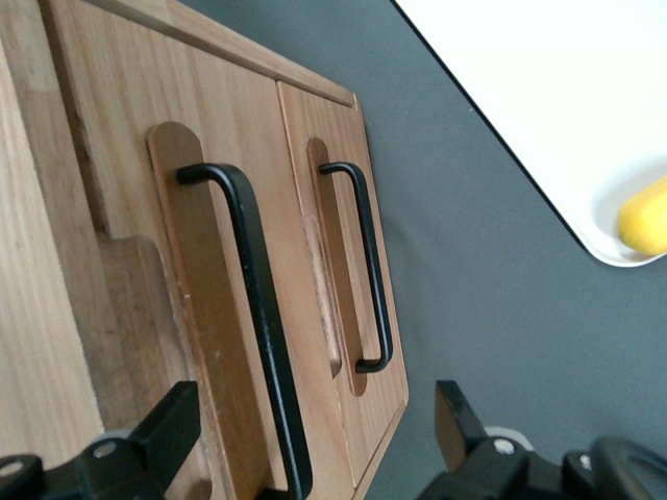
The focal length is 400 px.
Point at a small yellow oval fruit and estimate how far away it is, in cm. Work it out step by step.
Pixel: (642, 214)
Edge pixels: (641, 191), (641, 253)
Size in the image = 253 − 191 = 62 px
True size ≈ 4.9 cm
Distance = focal length × true size / size in the image = 400 × 4.9 / 62 = 31.6 cm
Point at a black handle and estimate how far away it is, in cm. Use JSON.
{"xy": [235, 184], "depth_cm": 16.6}
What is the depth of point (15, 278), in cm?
14.1
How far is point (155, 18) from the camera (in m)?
0.179
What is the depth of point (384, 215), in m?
0.435
